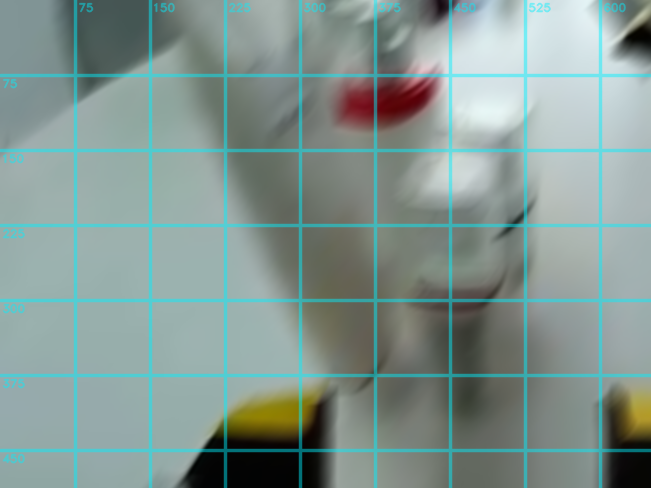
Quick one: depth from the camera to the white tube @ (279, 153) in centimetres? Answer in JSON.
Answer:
{"answer_cm": 12}
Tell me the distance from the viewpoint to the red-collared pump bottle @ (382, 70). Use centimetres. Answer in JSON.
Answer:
{"answer_cm": 16}
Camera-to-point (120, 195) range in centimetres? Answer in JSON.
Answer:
{"answer_cm": 46}
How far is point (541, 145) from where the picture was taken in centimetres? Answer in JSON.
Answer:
{"answer_cm": 35}
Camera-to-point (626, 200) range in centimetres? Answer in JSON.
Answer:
{"answer_cm": 26}
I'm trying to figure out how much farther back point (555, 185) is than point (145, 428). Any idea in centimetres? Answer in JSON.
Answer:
{"answer_cm": 8}
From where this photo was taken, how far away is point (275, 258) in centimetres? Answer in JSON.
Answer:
{"answer_cm": 13}
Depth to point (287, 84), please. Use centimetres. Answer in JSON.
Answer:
{"answer_cm": 11}
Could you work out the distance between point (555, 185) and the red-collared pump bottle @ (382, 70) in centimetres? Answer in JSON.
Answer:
{"answer_cm": 21}
